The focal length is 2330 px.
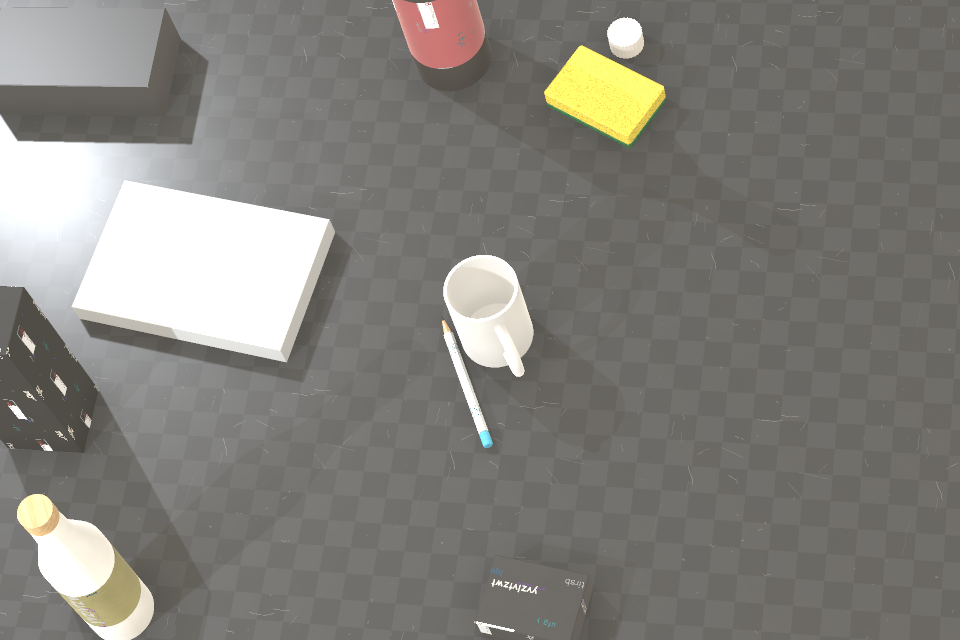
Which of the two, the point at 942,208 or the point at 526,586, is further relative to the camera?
the point at 942,208

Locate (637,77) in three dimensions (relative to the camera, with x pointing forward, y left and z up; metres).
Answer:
(2.214, -0.150, 0.231)

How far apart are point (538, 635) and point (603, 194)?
449 millimetres

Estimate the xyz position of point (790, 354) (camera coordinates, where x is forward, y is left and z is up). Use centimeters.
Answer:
(208.1, -27.8, -3.1)

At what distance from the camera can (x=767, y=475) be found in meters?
2.031

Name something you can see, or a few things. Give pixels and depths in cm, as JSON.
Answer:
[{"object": "cap", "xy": [625, 38], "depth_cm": 224.1}, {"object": "pencil", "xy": [467, 386], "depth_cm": 211.2}]

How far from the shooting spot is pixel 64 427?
210.8 centimetres

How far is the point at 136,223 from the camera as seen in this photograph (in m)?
2.233

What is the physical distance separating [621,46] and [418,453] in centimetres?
45.1

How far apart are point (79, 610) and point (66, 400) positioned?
0.211 m

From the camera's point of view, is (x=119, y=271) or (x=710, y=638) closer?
(x=710, y=638)

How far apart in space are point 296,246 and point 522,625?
44.5cm

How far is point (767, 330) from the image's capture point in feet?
6.876

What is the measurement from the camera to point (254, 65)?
232.7 centimetres

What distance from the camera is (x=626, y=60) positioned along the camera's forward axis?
7.396ft

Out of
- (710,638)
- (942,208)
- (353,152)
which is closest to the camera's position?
(710,638)

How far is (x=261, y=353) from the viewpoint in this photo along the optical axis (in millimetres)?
2163

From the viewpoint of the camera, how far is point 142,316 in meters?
2.184
